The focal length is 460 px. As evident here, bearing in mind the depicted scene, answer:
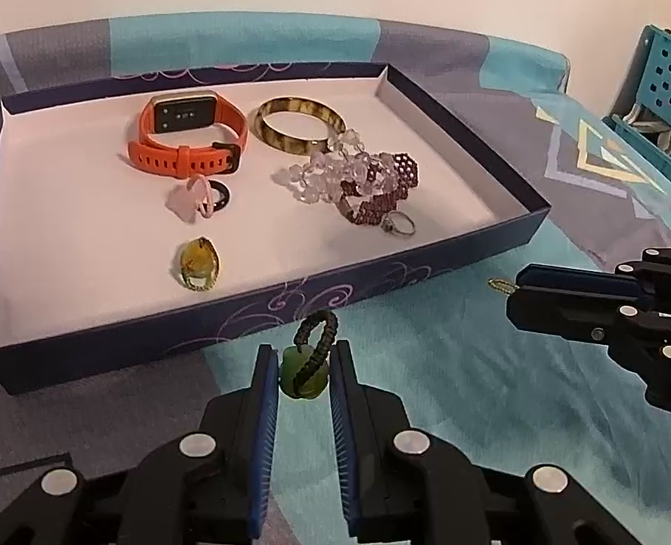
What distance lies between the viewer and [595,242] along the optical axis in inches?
11.82

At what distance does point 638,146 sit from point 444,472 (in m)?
0.960

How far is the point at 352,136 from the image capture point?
0.277 meters

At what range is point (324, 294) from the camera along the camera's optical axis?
0.618 ft

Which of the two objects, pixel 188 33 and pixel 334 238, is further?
pixel 188 33

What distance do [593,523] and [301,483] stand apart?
11.2cm

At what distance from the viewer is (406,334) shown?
20.7cm

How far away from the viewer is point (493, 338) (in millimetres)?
217

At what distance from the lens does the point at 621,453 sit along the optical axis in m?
0.184

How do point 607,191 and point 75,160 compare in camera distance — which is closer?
point 75,160

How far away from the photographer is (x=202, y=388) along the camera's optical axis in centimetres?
16.5

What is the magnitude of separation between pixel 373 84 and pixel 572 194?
0.628 ft

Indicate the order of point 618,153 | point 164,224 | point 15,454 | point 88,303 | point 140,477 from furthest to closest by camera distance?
point 618,153 → point 164,224 → point 88,303 → point 15,454 → point 140,477

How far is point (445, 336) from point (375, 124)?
0.185 metres

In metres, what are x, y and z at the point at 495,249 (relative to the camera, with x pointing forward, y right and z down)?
(0.253, 0.093, -0.013)

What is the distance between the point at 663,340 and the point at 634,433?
0.111 m

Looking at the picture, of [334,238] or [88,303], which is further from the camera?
[334,238]

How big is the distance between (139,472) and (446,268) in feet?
0.630

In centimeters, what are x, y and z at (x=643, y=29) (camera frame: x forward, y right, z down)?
(65.4, 62.9, -46.2)

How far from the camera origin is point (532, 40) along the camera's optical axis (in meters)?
0.539

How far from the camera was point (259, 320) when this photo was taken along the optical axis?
17.9cm

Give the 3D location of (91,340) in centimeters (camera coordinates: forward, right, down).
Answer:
(13.7, -8.2, 2.4)

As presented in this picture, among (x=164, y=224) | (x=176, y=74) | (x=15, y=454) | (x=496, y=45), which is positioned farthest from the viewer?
(x=496, y=45)
